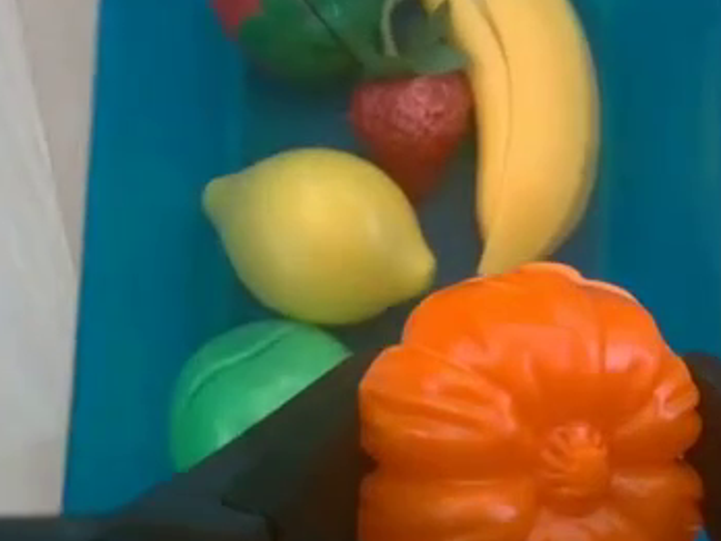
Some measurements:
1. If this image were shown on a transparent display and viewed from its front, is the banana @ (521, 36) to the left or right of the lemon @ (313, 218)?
right
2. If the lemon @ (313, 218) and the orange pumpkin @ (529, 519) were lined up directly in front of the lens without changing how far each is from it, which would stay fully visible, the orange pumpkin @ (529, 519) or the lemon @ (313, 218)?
the orange pumpkin
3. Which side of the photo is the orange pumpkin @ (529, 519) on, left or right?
right
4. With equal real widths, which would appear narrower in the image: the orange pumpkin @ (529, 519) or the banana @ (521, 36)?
the banana
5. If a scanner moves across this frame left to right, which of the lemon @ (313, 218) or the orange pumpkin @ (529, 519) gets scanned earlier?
the lemon
